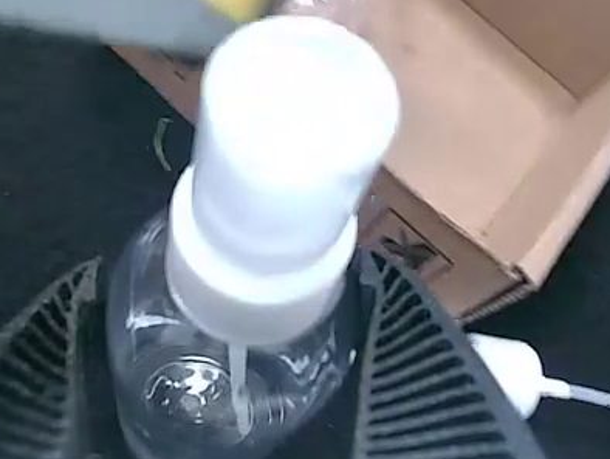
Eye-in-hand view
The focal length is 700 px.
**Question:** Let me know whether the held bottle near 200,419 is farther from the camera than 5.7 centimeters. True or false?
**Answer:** true

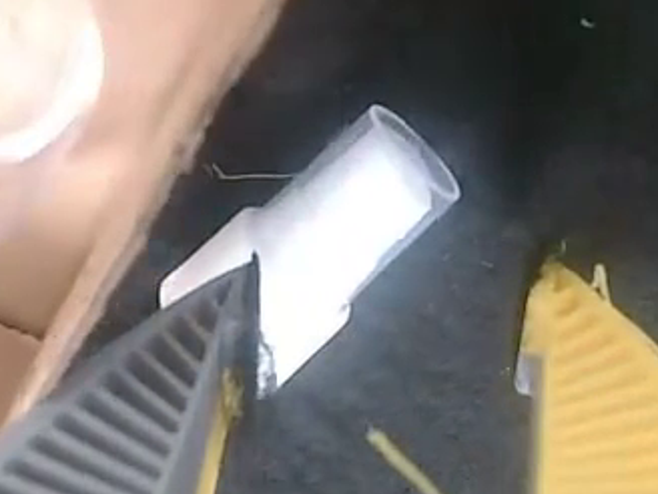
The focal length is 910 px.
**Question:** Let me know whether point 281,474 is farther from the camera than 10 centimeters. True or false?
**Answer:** true

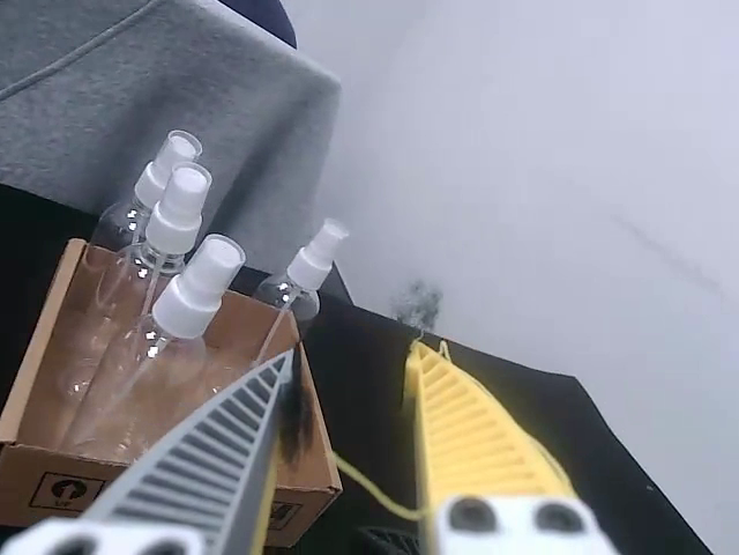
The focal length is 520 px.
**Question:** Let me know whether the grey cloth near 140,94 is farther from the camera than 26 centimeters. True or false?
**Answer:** true

